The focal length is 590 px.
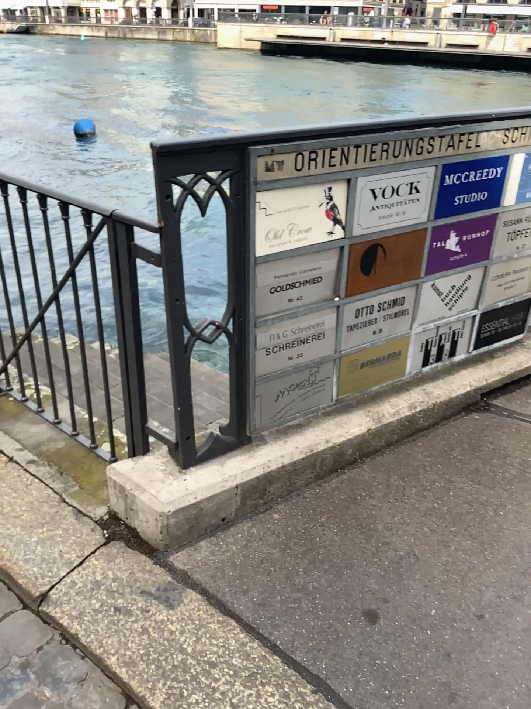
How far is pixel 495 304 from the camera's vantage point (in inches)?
93.0

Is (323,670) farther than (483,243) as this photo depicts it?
No

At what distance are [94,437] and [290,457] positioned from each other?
2.87 feet

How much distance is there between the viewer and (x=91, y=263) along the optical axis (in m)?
1.86

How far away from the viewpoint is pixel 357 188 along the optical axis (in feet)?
5.69

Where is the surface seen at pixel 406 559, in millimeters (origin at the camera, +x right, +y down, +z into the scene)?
(435, 649, 1812)

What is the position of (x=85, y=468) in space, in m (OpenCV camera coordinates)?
(-0.67, 0.45, 2.23)

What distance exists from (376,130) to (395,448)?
3.80 ft

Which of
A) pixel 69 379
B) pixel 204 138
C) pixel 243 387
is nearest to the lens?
pixel 204 138

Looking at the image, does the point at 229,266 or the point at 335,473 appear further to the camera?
the point at 335,473

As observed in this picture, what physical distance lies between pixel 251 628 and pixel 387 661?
1.20 ft

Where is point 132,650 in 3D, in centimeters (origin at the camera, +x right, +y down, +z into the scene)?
(-35, 81, 159)

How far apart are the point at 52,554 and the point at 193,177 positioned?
1.24m

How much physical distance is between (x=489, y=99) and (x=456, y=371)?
3.34ft

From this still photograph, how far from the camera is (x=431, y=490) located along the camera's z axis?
206 centimetres

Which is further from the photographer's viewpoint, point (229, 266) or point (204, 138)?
point (229, 266)

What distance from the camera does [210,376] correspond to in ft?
13.2

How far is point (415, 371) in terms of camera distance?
2256 mm

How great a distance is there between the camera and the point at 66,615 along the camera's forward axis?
5.57ft

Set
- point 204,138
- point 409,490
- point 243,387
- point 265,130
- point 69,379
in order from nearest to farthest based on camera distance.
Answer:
point 204,138, point 265,130, point 243,387, point 409,490, point 69,379

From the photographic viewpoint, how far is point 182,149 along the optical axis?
1450 mm

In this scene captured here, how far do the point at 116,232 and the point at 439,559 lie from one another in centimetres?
137

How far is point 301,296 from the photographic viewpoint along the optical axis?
182 cm
